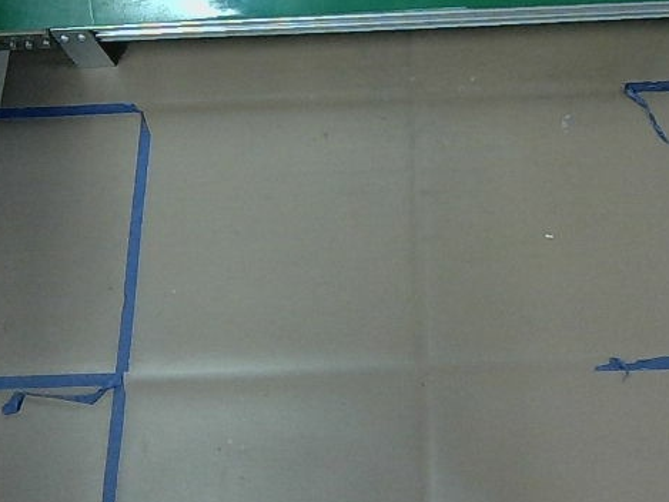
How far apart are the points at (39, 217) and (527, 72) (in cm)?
44.5
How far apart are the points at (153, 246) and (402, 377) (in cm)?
23.8
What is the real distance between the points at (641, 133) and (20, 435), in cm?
56.3
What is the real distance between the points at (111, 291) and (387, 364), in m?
0.237
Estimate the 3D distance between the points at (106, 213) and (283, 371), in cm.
20.9
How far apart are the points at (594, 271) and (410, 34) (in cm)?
26.7
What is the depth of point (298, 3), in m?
0.850
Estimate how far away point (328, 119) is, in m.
0.876
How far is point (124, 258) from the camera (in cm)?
83.7
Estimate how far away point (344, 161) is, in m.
0.864
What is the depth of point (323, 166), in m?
0.864
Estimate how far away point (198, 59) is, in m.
0.910
